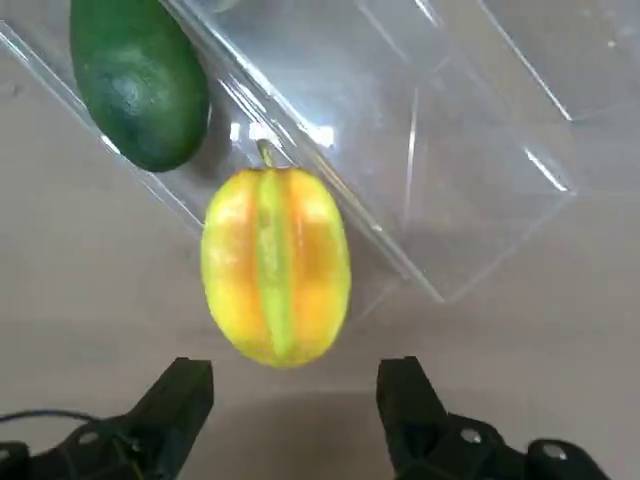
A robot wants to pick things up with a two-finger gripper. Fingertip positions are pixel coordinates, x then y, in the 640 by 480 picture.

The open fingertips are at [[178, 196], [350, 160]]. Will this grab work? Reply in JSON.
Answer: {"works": false, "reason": "slips"}

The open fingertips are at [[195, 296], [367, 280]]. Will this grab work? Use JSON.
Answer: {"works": true}

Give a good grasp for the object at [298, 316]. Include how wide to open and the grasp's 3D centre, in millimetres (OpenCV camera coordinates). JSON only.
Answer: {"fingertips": [[191, 276], [365, 255]], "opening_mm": 90, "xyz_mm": [-23, 11, 200]}

